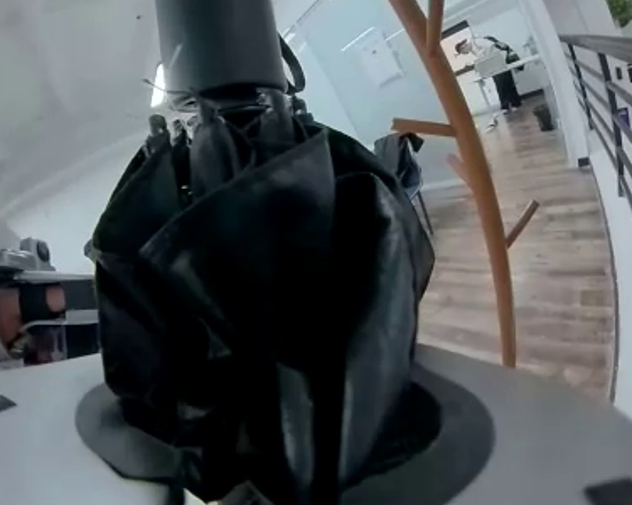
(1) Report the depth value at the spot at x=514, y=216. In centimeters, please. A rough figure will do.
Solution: approximately 171 cm
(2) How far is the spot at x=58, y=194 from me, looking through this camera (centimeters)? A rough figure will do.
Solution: approximately 314 cm
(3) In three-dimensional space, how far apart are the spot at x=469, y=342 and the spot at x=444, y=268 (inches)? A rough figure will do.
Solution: approximately 25 in
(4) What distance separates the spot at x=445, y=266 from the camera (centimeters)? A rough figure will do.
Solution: approximately 173 cm
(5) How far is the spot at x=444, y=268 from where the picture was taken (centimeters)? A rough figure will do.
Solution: approximately 172 cm
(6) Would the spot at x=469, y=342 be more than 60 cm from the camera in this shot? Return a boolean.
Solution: true
